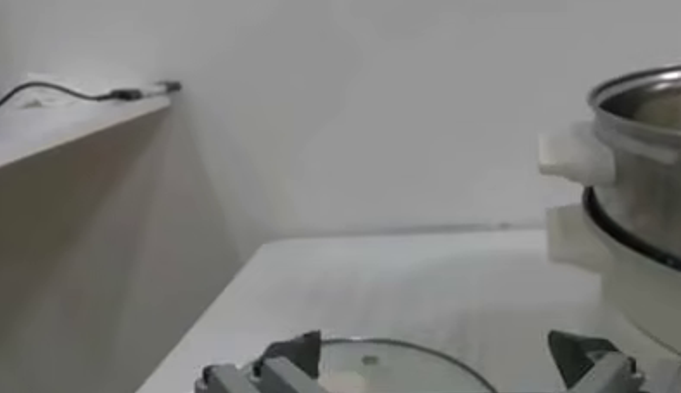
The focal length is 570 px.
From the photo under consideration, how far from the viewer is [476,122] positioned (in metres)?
0.68

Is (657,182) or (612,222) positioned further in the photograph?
(612,222)

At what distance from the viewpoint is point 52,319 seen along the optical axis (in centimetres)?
89.5

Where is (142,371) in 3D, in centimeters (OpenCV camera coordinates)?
(-29.7, 26.5, 89.4)

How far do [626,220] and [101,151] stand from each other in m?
0.68

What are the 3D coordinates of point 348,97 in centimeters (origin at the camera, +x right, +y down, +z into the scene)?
(1.1, -12.0, 70.0)

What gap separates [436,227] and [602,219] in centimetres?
39.1

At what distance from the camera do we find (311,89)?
0.71 m

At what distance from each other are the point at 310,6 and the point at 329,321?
1.187 feet

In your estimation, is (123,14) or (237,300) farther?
(123,14)

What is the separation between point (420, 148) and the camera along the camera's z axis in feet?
2.30

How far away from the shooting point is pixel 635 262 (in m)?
0.30

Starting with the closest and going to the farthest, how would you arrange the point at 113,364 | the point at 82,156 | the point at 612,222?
the point at 612,222
the point at 82,156
the point at 113,364

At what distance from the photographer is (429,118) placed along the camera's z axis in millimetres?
686

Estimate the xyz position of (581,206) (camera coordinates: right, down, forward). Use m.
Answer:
(0.165, 0.007, 0.371)

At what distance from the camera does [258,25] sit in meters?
0.69

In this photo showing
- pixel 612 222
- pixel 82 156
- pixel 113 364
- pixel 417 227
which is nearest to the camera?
pixel 612 222

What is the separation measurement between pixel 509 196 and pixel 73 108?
0.52 m

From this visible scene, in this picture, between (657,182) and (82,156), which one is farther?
(82,156)

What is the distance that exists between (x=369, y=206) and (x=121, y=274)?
376 millimetres

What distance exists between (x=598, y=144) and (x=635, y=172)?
0.129ft

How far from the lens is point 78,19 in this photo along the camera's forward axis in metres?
0.74

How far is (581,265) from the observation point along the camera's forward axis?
0.35 meters
